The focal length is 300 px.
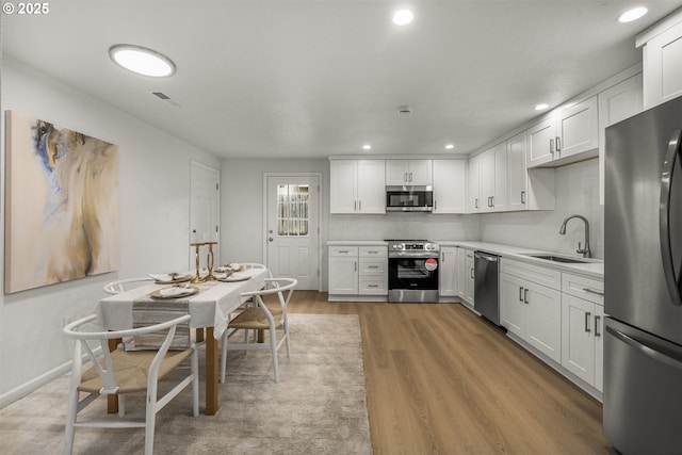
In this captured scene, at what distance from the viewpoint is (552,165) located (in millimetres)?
3277

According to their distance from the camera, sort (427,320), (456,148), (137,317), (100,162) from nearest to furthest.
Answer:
(137,317) < (100,162) < (427,320) < (456,148)

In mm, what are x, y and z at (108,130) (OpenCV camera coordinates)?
(-2244, -934, 2936)

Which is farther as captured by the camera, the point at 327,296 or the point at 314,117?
the point at 327,296

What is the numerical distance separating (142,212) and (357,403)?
3.01 meters

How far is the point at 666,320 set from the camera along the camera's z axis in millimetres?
1322

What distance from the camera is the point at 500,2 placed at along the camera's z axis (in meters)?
1.56

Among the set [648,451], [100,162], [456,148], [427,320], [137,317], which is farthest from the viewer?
[456,148]

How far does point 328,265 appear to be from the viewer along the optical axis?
199 inches

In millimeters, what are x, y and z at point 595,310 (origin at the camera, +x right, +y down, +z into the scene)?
(1755, 574, 2104)

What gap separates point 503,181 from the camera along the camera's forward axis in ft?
12.9

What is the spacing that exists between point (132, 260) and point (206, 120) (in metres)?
1.72

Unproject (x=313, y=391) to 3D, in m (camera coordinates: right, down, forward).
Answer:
(-0.20, 1.20, 2.24)

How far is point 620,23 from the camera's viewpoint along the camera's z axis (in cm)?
173

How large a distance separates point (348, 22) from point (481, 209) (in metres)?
3.67

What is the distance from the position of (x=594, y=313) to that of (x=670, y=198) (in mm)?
1152

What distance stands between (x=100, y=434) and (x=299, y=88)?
2.70 m

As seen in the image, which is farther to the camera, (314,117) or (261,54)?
(314,117)

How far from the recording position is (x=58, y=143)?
2.38 m

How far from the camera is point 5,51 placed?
2029 millimetres

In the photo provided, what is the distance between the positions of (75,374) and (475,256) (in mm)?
4024

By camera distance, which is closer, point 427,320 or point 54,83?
point 54,83

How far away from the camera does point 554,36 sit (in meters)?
1.85
